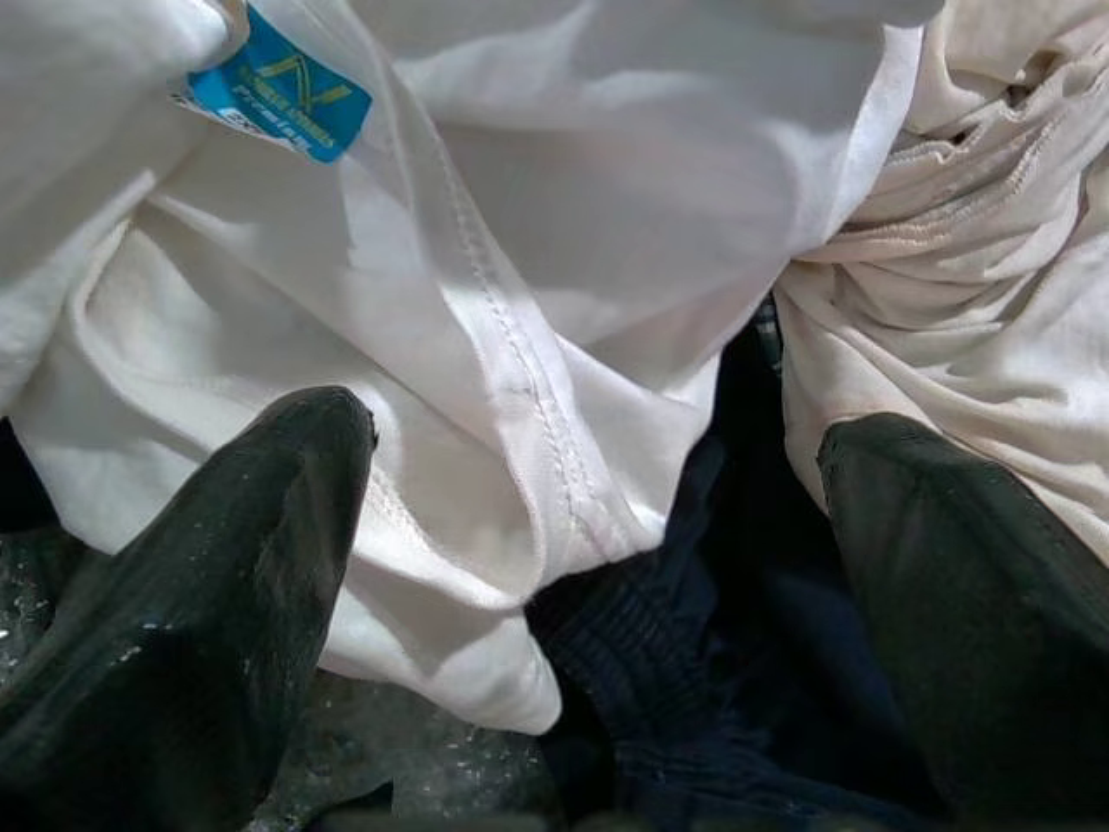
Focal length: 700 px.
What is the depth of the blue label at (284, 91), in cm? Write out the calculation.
Real span ≈ 1.9 cm
Endpoints: (252, 134), (311, 56)
Span in pixels = √((311 − 252)² + (134 − 56)²) = 98 px
Distance from the camera = focal length × real span / span in pixels = 700 × 1.9 / 98 = 13.6 cm
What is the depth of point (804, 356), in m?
0.195
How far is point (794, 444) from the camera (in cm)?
20.2
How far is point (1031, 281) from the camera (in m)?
0.190
